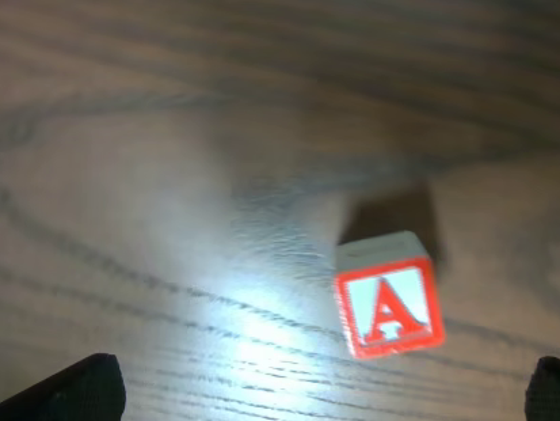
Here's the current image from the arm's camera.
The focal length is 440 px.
> How much lateral travel brings the tool tip in line with the block? Use mm. Roughly is fine.
20 mm right
> What's the along-axis gap between the gripper tips and the block? Use mm. Roughly is fine.
~41 mm
> What is the up/down distance the TCP must travel in the tool frame to align with the block? Use mm. Roughly is fine.
1 mm up
